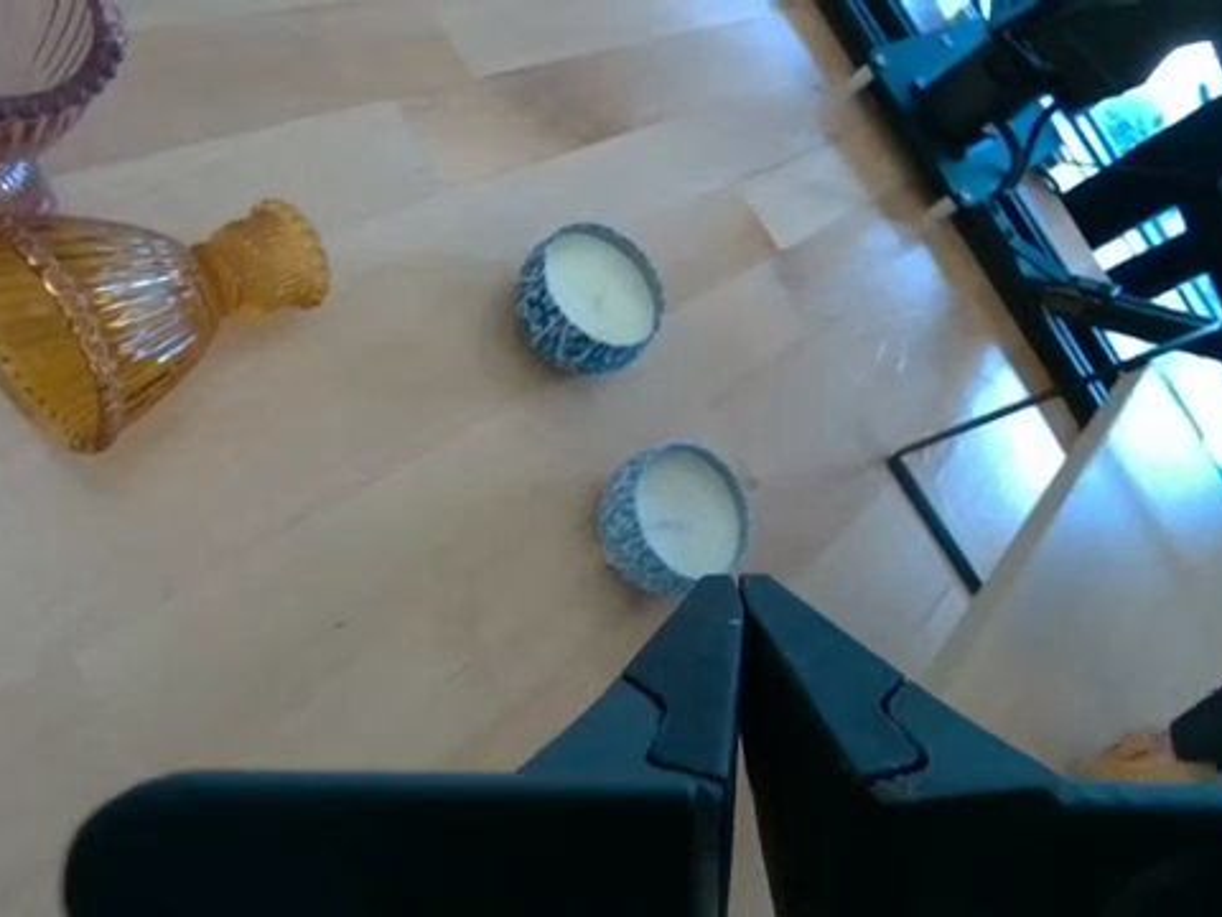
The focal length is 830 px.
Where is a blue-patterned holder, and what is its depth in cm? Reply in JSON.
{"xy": [576, 355], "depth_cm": 33.9}
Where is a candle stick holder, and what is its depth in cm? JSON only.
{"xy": [591, 289], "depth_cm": 34.8}
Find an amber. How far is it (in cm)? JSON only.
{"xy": [95, 304], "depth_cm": 21.5}
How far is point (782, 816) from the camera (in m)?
0.079
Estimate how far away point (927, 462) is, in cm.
48.7
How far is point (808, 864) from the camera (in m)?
0.071
